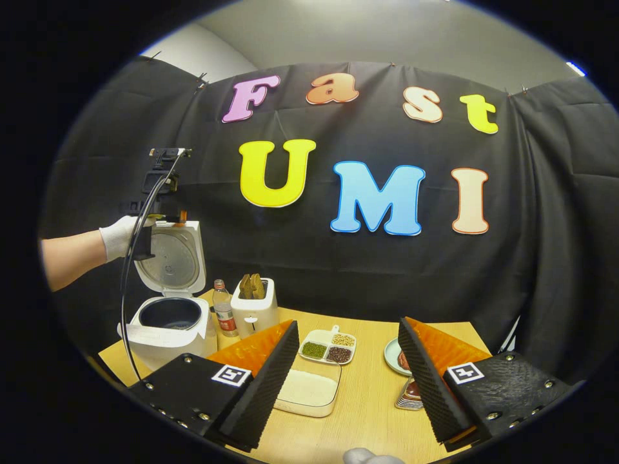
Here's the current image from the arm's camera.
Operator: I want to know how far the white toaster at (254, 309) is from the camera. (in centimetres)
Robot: Approximately 52 centimetres
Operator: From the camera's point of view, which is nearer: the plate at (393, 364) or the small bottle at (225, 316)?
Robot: The plate
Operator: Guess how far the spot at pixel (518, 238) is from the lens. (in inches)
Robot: Approximately 21 inches
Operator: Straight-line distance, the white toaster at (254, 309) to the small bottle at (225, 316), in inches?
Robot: Approximately 5 inches
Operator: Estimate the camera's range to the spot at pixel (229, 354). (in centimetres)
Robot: Approximately 9 centimetres
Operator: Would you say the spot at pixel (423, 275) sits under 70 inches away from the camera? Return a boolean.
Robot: True
